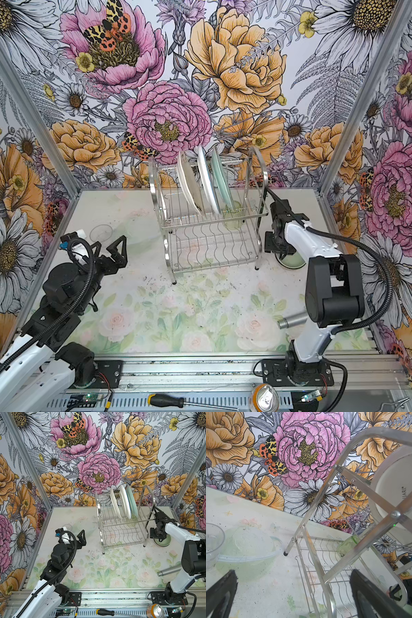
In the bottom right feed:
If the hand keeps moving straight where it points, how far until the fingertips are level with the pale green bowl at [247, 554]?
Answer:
21.4 centimeters
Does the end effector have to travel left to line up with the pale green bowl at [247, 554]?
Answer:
yes
